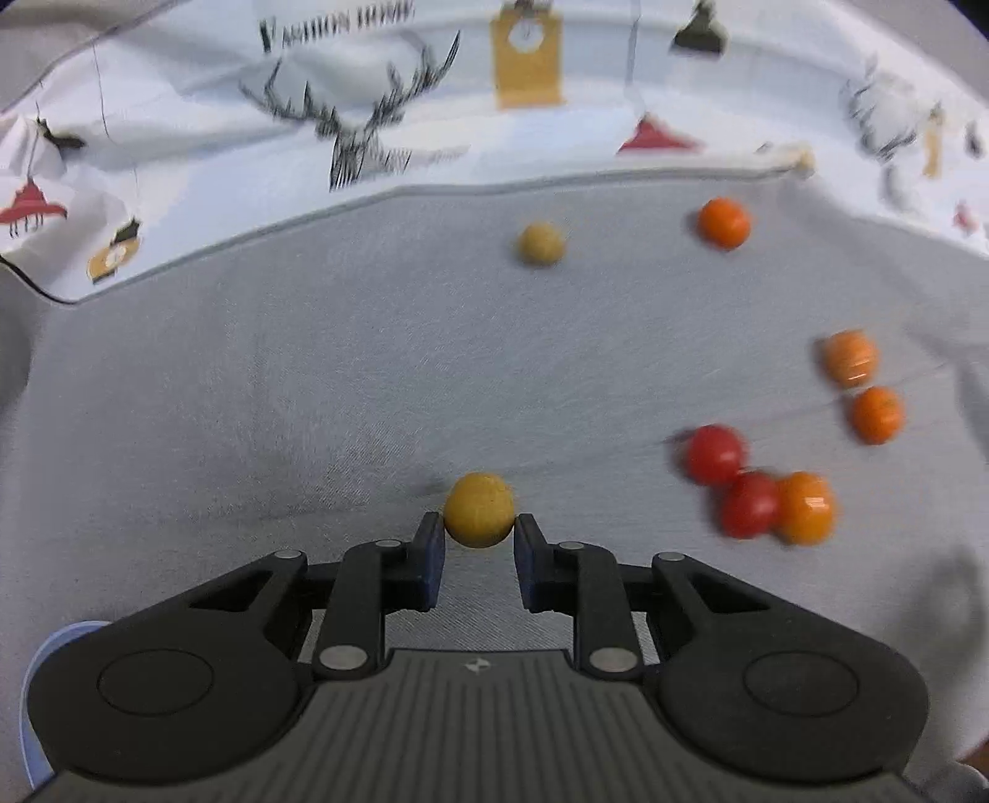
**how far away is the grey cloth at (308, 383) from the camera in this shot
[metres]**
The depth is 0.237 metres.

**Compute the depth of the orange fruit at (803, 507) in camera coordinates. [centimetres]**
Close to 18.2 centimetres.

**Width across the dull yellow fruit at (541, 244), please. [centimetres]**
About 3.1 centimetres, judging by the image.

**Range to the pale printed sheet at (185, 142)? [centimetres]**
Somewhere near 29.5 centimetres.

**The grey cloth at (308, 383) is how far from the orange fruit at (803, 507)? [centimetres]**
26.5 centimetres

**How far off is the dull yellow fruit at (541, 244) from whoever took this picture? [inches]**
Its depth is about 10.3 inches.

